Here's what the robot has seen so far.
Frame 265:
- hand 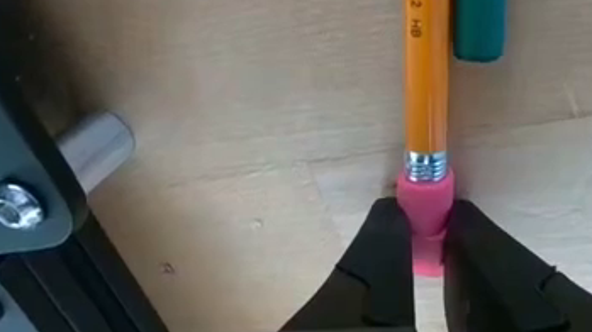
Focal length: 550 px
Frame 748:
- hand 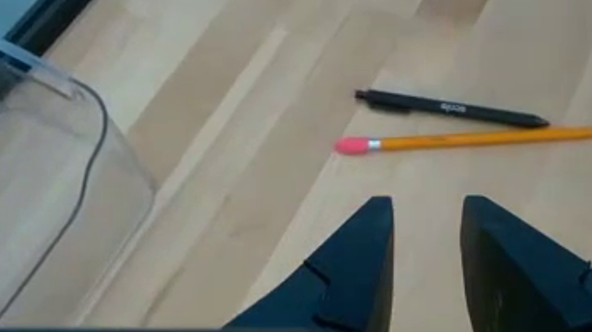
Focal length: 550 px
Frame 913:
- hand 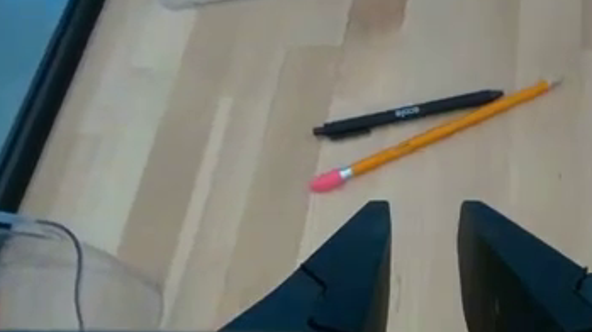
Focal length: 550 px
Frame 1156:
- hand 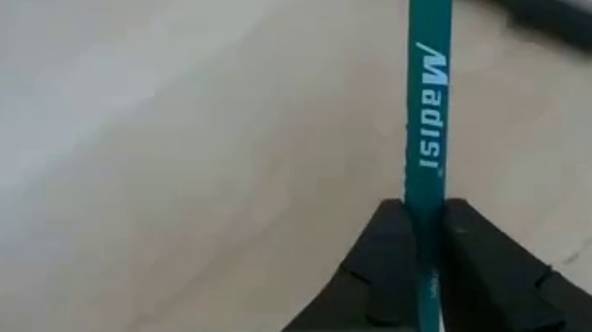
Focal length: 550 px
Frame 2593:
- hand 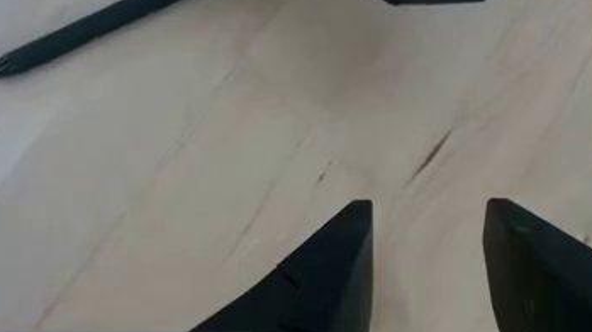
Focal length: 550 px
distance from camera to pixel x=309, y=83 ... 25.5 cm.
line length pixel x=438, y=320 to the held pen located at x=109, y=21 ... 19.8 cm.
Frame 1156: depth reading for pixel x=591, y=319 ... 5.7 cm.
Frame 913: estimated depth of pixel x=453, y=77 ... 40.9 cm.
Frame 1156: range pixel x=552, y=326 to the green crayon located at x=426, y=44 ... 5.7 cm.
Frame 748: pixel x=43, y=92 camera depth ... 44.5 cm.
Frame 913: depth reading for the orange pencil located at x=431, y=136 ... 39.3 cm.
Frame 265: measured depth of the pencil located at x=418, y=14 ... 8.2 cm.
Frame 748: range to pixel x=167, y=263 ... 38.5 cm.
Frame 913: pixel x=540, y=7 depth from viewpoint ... 40.9 cm.
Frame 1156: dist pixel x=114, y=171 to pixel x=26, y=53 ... 3.8 cm.
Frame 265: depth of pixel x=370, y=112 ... 10.0 cm.
